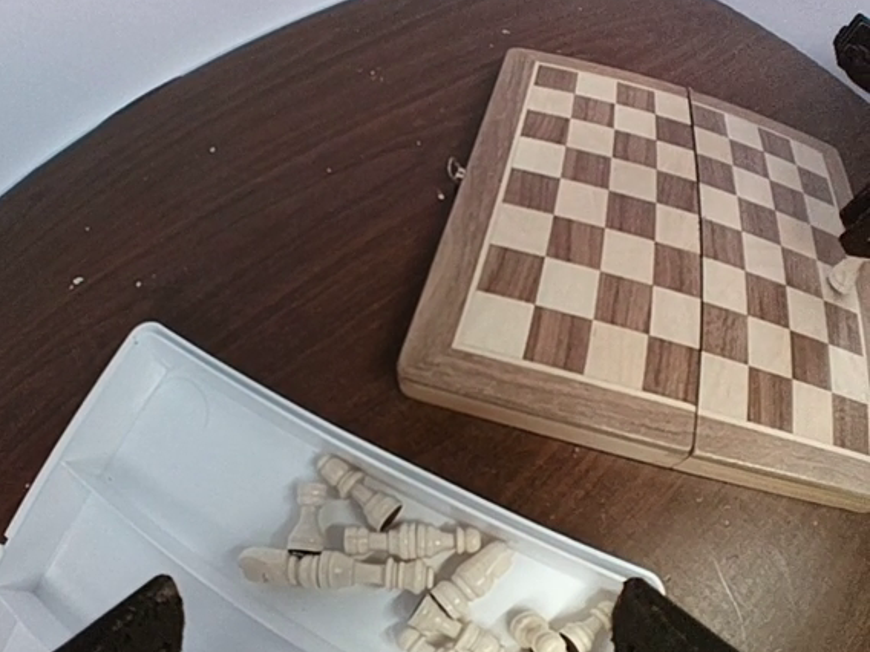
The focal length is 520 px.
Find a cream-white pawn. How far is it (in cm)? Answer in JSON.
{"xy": [382, 508], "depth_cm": 21.4}
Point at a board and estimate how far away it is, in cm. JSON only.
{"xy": [630, 300], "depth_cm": 24.1}
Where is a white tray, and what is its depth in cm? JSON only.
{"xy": [173, 470], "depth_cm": 24.2}
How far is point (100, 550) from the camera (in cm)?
22.4
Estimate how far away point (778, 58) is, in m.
0.390
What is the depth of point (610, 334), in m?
0.234
